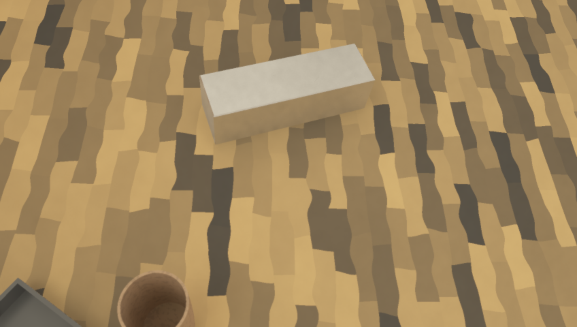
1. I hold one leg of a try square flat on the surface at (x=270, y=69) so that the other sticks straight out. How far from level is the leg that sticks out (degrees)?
90°
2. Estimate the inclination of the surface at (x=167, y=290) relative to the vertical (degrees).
1°
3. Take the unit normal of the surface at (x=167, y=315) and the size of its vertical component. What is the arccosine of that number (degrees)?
0°
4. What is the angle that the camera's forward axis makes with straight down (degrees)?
31°
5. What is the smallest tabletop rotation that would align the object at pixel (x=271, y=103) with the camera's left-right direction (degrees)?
20°
